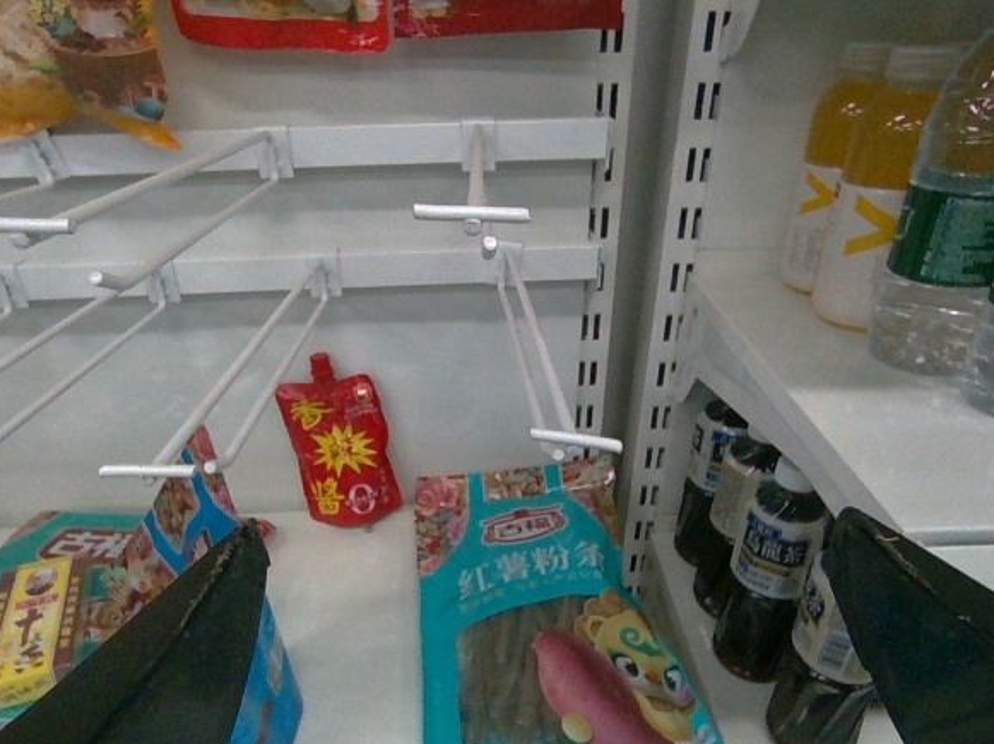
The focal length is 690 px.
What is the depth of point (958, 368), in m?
0.42
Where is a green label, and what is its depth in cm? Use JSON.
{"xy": [952, 242], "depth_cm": 39.2}
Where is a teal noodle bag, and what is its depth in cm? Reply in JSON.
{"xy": [556, 691], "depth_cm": 45.6}
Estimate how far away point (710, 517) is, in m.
0.62
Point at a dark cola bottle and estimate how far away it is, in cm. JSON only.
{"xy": [777, 546], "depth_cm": 50.5}
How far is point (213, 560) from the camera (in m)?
0.09
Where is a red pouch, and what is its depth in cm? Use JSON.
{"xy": [336, 425], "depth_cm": 64.3}
